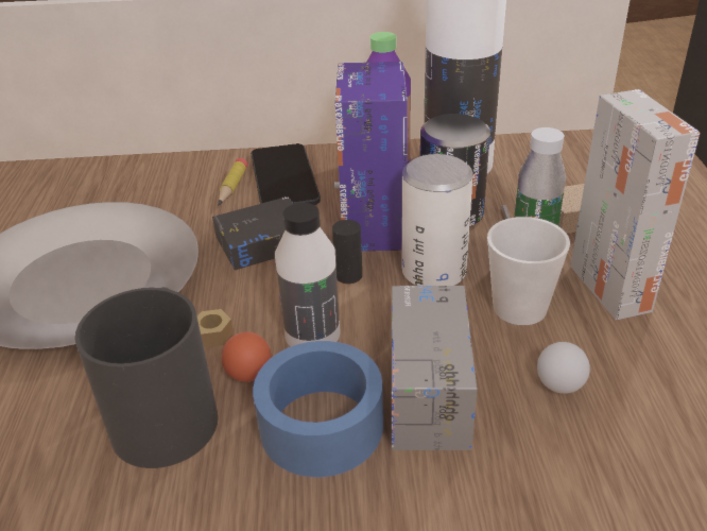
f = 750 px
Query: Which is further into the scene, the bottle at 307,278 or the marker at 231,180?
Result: marker
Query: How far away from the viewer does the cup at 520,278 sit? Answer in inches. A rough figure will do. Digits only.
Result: 26
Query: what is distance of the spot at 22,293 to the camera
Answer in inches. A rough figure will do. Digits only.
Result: 30
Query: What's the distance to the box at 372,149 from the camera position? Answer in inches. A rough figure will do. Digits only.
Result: 29
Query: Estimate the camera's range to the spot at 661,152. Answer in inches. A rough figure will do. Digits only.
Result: 23
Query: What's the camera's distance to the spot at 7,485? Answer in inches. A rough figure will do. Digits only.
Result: 23
